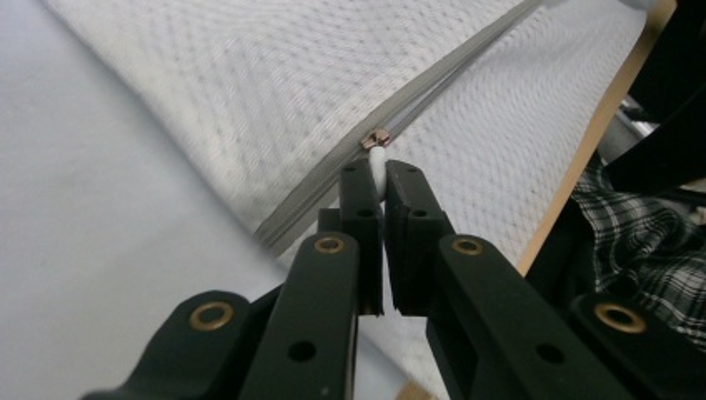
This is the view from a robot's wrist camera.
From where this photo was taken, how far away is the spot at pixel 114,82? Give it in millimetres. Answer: about 129 millimeters
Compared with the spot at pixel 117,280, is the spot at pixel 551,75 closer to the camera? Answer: no
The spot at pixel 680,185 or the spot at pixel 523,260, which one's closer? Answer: the spot at pixel 523,260
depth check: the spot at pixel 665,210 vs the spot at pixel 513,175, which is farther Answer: the spot at pixel 665,210
